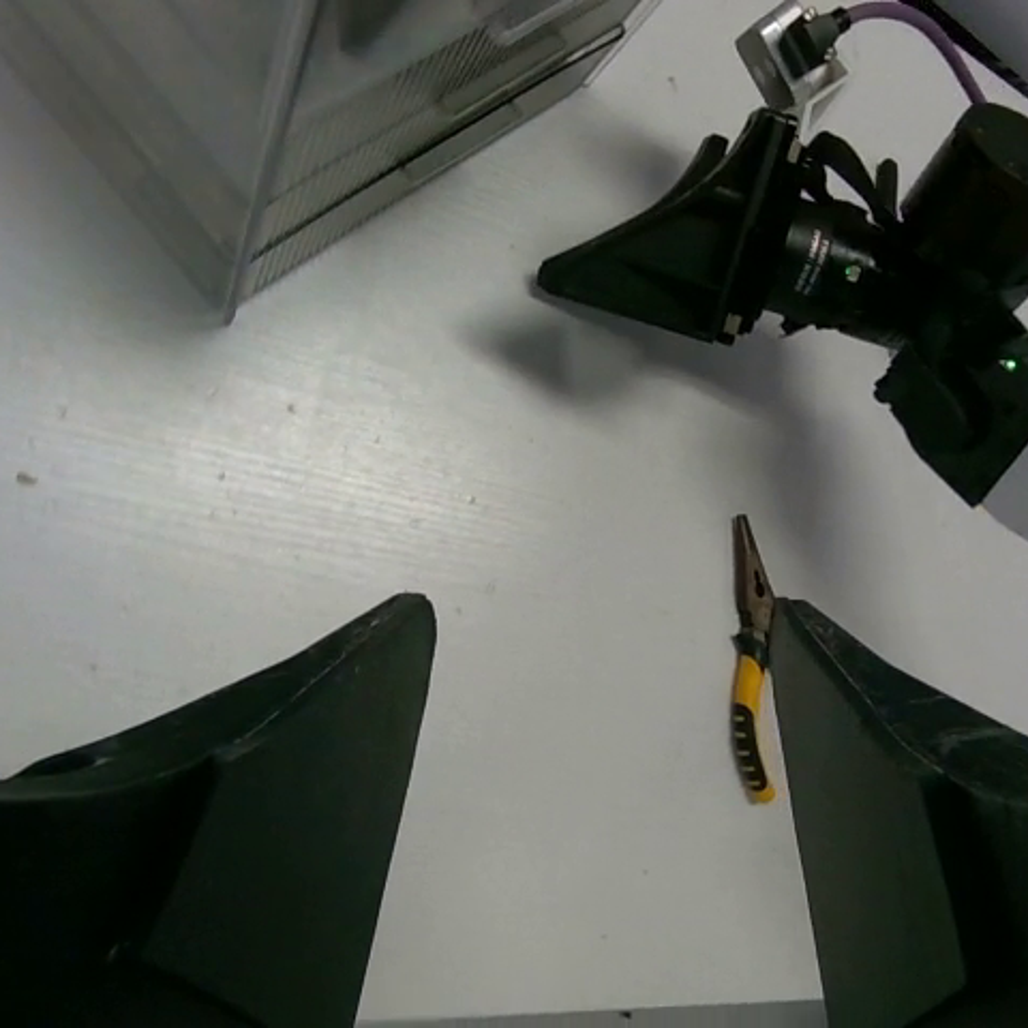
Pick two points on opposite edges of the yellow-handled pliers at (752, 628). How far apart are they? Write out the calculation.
Physical size ≈ 15.2 cm
Endpoints: (752, 536), (752, 799)
Size in the image = 799 - 536 = 263 px
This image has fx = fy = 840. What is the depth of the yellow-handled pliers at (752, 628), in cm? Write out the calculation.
Distance = focal length * physical size / size in the image = 840 * 15.2 / 263 = 48.5 cm
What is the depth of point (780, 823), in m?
0.50
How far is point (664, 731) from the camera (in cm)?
46.6
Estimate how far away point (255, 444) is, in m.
0.38
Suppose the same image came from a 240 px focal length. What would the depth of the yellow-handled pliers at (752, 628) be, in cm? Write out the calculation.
Distance = focal length * physical size / size in the image = 240 * 15.2 / 263 = 13.9 cm
